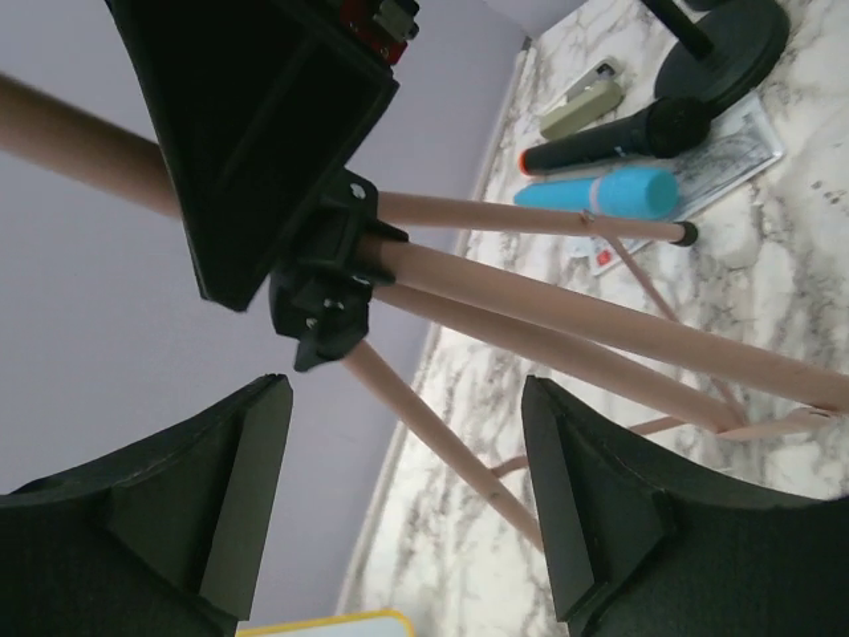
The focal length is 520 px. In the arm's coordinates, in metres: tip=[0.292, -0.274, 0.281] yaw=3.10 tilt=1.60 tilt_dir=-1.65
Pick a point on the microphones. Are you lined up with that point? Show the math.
Microphones: pixel (617, 140)
Going straight down, the gripper lands at: (841, 563)
Error right in the picture ≈ 0.014 m (as if seen from straight overhead; perspective puts the point's pixel left of the landing spot)
Error up in the picture ≈ 0.351 m
Picture right, in the arm's axes = (cos(yaw), sin(yaw)) = (cos(3.10), sin(3.10)) = (-0.999, 0.042)
Picture up, in the arm's axes = (-sin(yaw), cos(yaw)) = (-0.042, -0.999)
Move = error right × picture right + error up × picture up = 0.014 × (-0.999, 0.042) + 0.351 × (-0.042, -0.999) = (-0.029, -0.350) m
Goal = tip + move = (0.292, -0.274) + (-0.029, -0.350) = (0.263, -0.624) m
Distance to move = √((-0.029)² + (-0.350)²) = 0.351 m
Lined up (within 0.02 m)? 0.351 ≥ 0.02, so no
